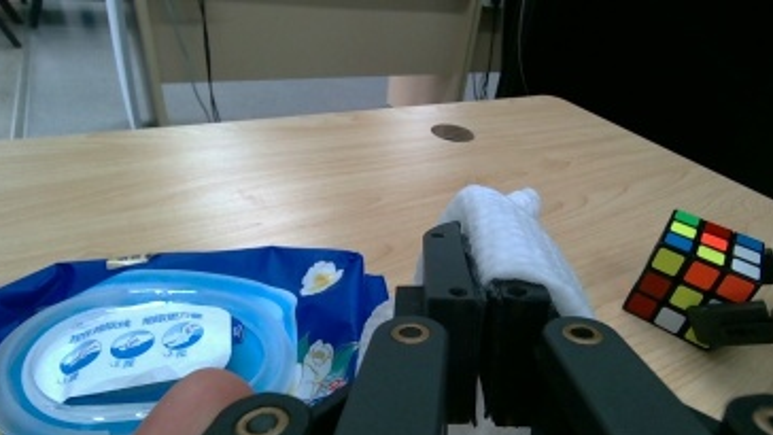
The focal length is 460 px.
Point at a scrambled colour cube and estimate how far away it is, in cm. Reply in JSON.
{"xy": [703, 268], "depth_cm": 26.7}
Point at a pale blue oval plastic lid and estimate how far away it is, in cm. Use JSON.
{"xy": [37, 419], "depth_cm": 14.7}
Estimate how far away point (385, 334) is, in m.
0.07
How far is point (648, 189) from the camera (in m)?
0.46
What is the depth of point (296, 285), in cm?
23.0
